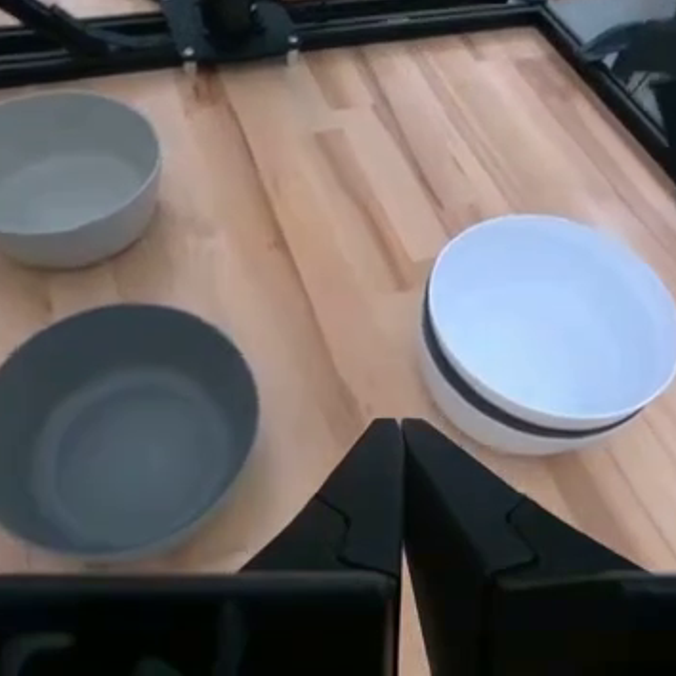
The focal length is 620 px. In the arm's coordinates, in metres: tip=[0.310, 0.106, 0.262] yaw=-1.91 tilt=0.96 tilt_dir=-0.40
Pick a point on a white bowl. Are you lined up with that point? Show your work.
White bowl: pixel (550, 306)
Going straight down, the gripper lands at: (327, 656)
Offset right in the picture ~ 0.160 m
Offset up in the picture ~ 0.231 m
Picture right, in the arm's axes = (cos(yaw), sin(yaw)) = (cos(-1.91), sin(-1.91)) = (-0.333, -0.943)
Picture up, in the arm's axes = (-sin(yaw), cos(yaw)) = (0.943, -0.333)
Move = offset right * picture right + offset up * picture up = 0.160 * (-0.333, -0.943) + 0.231 * (0.943, -0.333) = (0.165, -0.228) m
Goal = tip + move = (0.310, 0.106) + (0.165, -0.228) = (0.475, -0.122) m
Distance to move = sqrt(0.165**2 + (-0.228)**2) = 0.281 m
Lined up (within 0.02 m)? 0.281 >= 0.02, so no
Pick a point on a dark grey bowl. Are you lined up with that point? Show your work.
Dark grey bowl: pixel (117, 407)
Going straight down, the gripper lands at: (327, 656)
Offset right in the picture ~ -0.143 m
Offset up in the picture ~ 0.147 m
Picture right, in the arm's axes = (cos(yaw), sin(yaw)) = (cos(-1.91), sin(-1.91)) = (-0.333, -0.943)
Picture up, in the arm's axes = (-sin(yaw), cos(yaw)) = (0.943, -0.333)
Move = offset right * picture right + offset up * picture up = -0.143 * (-0.333, -0.943) + 0.147 * (0.943, -0.333) = (0.186, 0.086) m
Goal = tip + move = (0.310, 0.106) + (0.186, 0.086) = (0.496, 0.192) m
Distance to move = sqrt(0.186**2 + 0.086**2) = 0.205 m
Lined up (within 0.02 m)? 0.205 >= 0.02, so no
